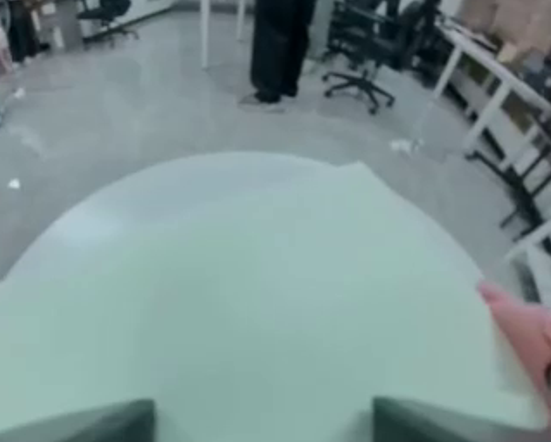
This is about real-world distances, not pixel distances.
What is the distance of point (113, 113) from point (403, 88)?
2748 mm

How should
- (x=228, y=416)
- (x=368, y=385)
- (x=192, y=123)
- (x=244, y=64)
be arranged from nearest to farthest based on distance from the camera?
(x=228, y=416)
(x=368, y=385)
(x=192, y=123)
(x=244, y=64)

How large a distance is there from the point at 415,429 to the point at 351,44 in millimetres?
2285

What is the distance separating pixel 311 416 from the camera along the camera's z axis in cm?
9.7

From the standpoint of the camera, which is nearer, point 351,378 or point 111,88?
point 351,378

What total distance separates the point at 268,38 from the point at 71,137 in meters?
1.280

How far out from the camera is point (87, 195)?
107.1cm

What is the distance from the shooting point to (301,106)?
1860 mm

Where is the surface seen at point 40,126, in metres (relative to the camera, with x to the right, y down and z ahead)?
(-1.575, -0.727, 1.414)

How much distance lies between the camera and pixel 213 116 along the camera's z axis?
63.07 inches

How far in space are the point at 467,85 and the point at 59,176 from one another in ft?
14.283

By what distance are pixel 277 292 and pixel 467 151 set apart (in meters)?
2.613

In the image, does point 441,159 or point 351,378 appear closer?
point 351,378

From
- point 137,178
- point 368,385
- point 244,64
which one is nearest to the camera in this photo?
point 368,385

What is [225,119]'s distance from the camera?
158.9 centimetres

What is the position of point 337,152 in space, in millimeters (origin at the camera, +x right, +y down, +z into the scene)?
(364, -408, 1540)

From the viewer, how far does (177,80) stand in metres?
1.925

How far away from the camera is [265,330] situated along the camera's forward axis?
0.111 metres

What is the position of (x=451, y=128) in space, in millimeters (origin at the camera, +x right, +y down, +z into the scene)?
(1685, -952, 2286)

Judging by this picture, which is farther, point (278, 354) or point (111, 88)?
point (111, 88)

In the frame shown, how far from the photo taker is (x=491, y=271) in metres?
1.180

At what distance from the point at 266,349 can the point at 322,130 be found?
1719 mm

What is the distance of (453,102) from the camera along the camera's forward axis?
2.885 m
